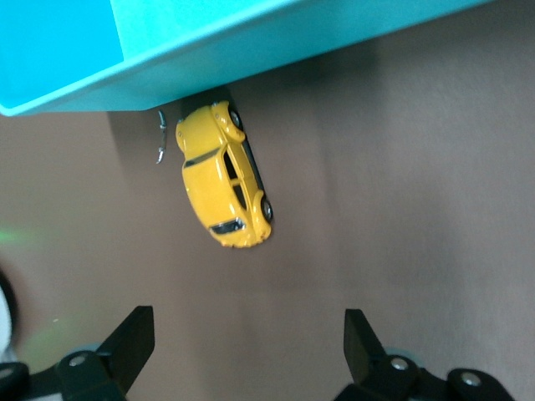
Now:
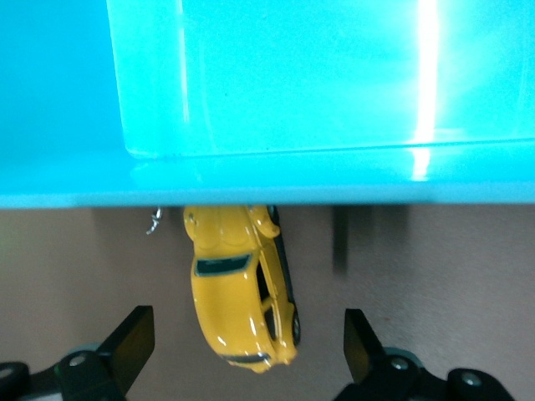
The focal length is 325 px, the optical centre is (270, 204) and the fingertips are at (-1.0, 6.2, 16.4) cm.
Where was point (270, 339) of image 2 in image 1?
[240, 206]
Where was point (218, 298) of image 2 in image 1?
[200, 179]
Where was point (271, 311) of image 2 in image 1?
[239, 187]
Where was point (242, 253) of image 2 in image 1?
[213, 148]
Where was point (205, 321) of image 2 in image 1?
[193, 200]
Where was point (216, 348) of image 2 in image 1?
[206, 219]
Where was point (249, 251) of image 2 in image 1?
[218, 146]
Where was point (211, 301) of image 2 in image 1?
[196, 182]
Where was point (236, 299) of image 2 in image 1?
[212, 177]
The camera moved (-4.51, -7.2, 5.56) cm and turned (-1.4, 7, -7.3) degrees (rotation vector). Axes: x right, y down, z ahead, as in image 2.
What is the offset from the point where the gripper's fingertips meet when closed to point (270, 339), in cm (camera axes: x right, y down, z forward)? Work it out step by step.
Same point in image 1: (240, 206)
Lens distortion: small
Corrected for the turn = (240, 206) rotated by (1.4, -7, 7.3) degrees = (200, 192)
Shift in y = 192 - 339 = -147 px
Pixels from centre = 192 - 204 = -12 px
Depth = (focal length · move down - pixels from centre · move ahead) / shift = (325 · (-7.2) - (-12) · 5.56) / (-147) = (-2340 - (-66.72)) / (-147) = -2273.28 / (-147) = 15.5 cm
Right of the camera = (x - centre x) · depth / focal length = (270 - 270) · 15.5 / 325 = 0.0 cm
Down from the camera = (y - centre y) · depth / focal length = (339 - 204) · 15.5 / 325 = 6.4 cm
From the fingertips = (right, down, depth) - fingertips = (0.0, 6.4, 15.5) - (-1.0, 6.2, 16.4) = (1.0, 0.2, -0.9) cm
Would the fingertips close on that exact spot? yes
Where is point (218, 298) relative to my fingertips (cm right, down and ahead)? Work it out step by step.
Same point in image 1: (200, 179)
Lens distortion: small
Corrected for the turn = (200, 179) rotated by (1.4, -7, 7.3) degrees = (161, 158)
Shift in y = 158 - 298 = -140 px
Pixels from centre = 158 - 204 = -46 px
Depth = (focal length · move down - pixels from centre · move ahead) / shift = (325 · (-7.2) - (-46) · 5.56) / (-140) = (-2340 - (-255.76)) / (-140) = -2084.24 / (-140) = 14.9 cm
Right of the camera = (x - centre x) · depth / focal length = (218 - 270) · 14.9 / 325 = -2.4 cm
Down from the camera = (y - centre y) · depth / focal length = (298 - 204) · 14.9 / 325 = 4.3 cm
From the fingertips = (right, down, depth) - fingertips = (-2.4, 4.3, 14.9) - (-1.0, 6.2, 16.4) = (-1.4, -1.9, -1.5) cm
Would the fingertips close on that exact spot? no
